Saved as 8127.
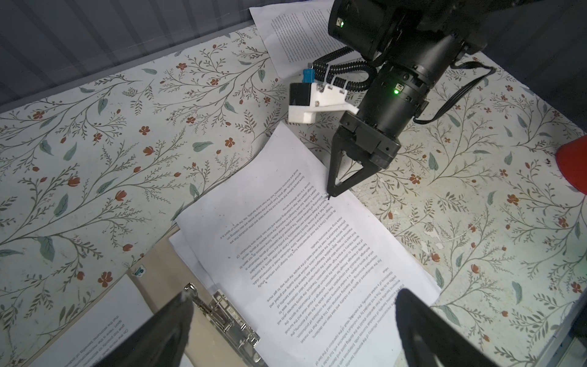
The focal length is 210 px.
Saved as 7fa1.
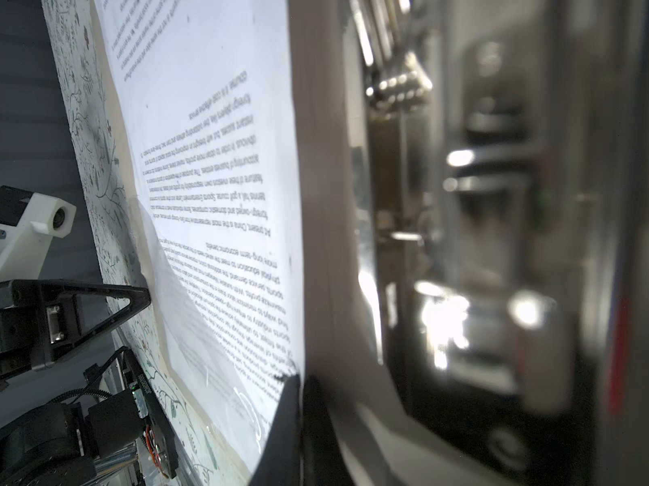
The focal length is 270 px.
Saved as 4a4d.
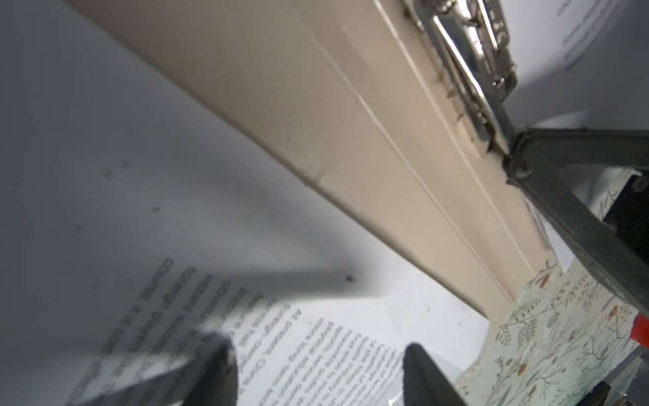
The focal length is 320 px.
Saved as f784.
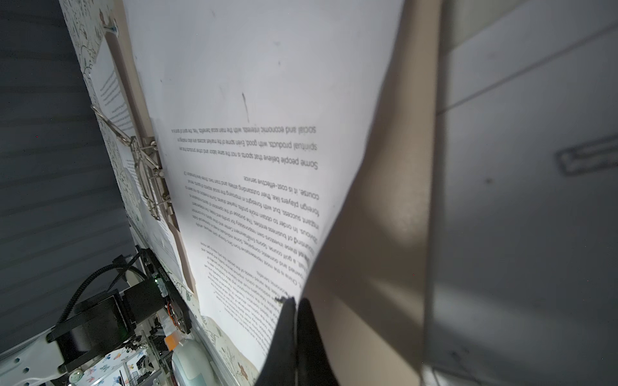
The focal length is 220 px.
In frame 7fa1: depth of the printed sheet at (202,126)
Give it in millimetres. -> 101 mm
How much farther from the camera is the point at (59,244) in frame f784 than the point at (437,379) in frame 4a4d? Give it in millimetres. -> 457 mm
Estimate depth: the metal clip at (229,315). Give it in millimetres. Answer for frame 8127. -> 238 mm
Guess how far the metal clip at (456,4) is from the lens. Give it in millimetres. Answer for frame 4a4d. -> 79 mm
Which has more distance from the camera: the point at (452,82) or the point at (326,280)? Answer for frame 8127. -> the point at (452,82)
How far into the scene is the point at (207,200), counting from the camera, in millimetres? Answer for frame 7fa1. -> 114 mm
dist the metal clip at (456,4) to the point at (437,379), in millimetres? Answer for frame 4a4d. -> 86 mm
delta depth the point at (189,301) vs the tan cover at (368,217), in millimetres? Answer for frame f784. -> 271 mm
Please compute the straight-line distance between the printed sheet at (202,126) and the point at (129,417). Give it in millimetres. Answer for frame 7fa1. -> 407 mm
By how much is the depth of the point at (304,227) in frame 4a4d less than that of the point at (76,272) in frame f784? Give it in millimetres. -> 502 mm
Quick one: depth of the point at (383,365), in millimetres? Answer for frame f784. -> 90 mm
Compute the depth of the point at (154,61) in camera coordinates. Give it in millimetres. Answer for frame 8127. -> 401 mm
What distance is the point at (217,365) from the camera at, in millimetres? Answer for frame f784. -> 336 mm
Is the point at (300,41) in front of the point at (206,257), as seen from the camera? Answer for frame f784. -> yes
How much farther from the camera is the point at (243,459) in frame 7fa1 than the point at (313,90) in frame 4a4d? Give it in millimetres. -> 92 mm
